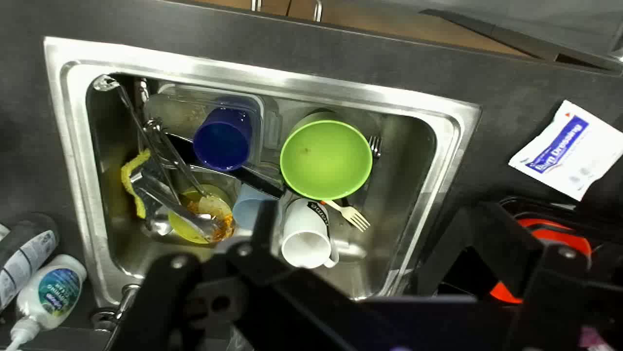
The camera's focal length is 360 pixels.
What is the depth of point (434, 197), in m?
0.538
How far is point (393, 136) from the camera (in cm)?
61.3
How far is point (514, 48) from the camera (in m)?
0.730
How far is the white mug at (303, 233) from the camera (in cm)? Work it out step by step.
Real span: about 8.0 cm
Opposite edges: (283, 234), (328, 232)
Apparent span = sqrt((328 - 283)^2 + (234 - 232)^2) = 45 px
Distance from the camera = focal length * real span / apparent span = 360 * 8.0 / 45 = 64.0 cm
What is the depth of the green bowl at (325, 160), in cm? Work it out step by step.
Real span: about 13.7 cm
Opposite edges: (302, 195), (349, 125)
Apparent span = sqrt((349 - 302)^2 + (195 - 125)^2) = 84 px
Distance from the camera = focal length * real span / apparent span = 360 * 13.7 / 84 = 58.7 cm
